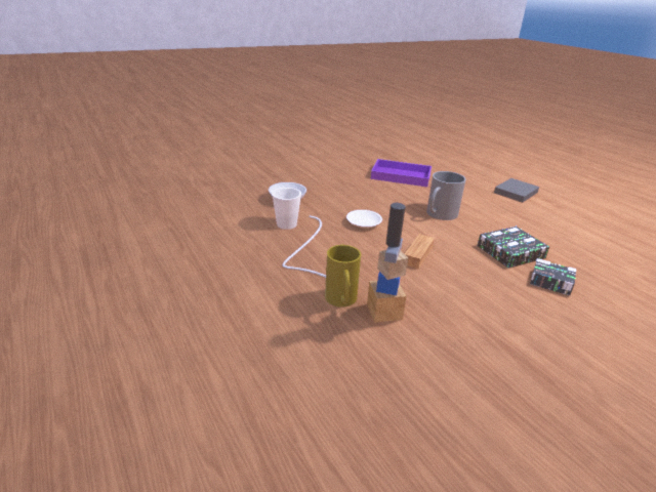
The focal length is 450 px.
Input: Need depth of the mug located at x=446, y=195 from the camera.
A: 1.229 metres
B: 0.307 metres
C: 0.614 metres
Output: A
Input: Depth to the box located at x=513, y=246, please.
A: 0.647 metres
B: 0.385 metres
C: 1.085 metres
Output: C
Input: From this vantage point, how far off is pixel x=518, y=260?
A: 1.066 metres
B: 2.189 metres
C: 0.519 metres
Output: A
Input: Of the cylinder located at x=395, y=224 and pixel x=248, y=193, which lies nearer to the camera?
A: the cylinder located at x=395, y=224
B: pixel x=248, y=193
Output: A
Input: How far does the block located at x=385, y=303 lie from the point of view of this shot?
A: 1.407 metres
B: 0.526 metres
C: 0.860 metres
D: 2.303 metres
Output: C
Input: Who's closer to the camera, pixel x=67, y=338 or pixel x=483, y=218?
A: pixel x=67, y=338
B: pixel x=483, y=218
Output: A
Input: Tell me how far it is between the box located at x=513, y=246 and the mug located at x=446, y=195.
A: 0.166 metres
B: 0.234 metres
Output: B
